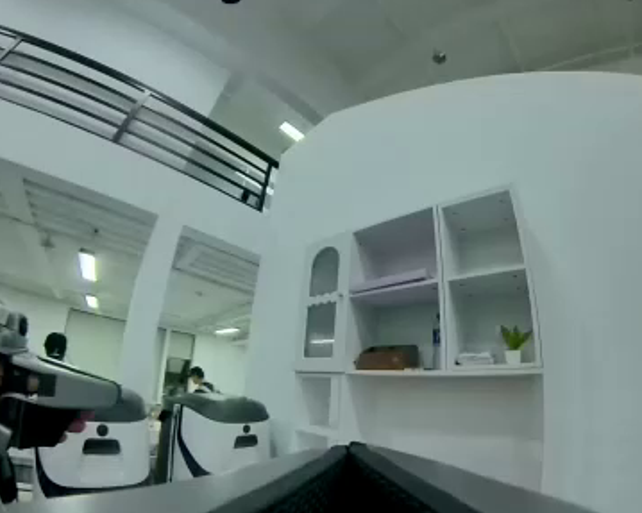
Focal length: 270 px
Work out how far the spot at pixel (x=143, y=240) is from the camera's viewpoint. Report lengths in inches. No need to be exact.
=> It's about 114 in away.
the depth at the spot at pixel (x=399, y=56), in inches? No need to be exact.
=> 171 in, roughly.
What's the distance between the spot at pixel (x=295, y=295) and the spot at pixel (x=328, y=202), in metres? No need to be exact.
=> The distance is about 0.74 m.
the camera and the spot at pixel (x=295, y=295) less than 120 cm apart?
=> No.
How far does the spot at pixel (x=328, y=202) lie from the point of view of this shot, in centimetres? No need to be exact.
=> The spot at pixel (x=328, y=202) sits about 207 cm away.
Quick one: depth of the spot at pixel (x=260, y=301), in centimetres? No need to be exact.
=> About 232 cm from the camera.
